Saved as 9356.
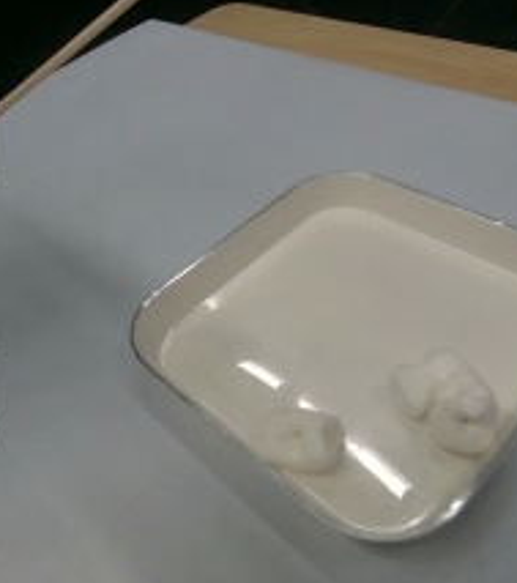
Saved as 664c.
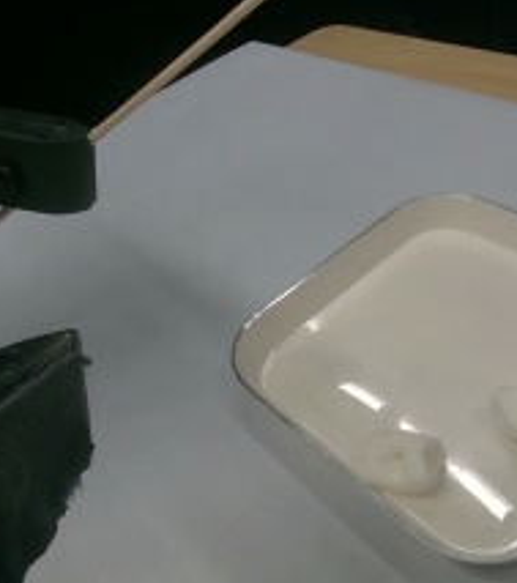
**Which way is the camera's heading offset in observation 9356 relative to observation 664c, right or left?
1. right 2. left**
1. right

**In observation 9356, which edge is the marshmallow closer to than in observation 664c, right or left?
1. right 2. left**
2. left

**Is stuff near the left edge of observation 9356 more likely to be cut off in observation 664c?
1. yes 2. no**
2. no

